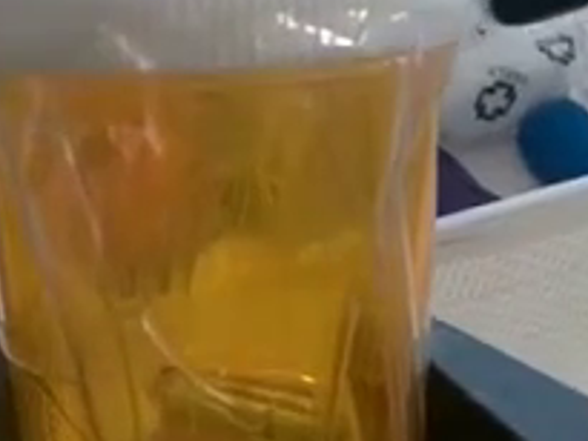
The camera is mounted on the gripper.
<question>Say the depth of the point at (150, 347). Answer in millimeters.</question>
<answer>About 76 millimeters from the camera.</answer>
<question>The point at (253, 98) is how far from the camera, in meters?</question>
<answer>About 0.069 meters.</answer>
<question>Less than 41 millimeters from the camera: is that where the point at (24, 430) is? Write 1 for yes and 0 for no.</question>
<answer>0</answer>
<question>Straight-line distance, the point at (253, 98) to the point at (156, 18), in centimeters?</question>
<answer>It comes to 1.0 centimeters.</answer>
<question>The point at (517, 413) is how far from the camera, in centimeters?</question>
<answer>Roughly 8.0 centimeters.</answer>
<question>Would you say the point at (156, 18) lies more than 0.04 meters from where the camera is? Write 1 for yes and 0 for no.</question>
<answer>1</answer>
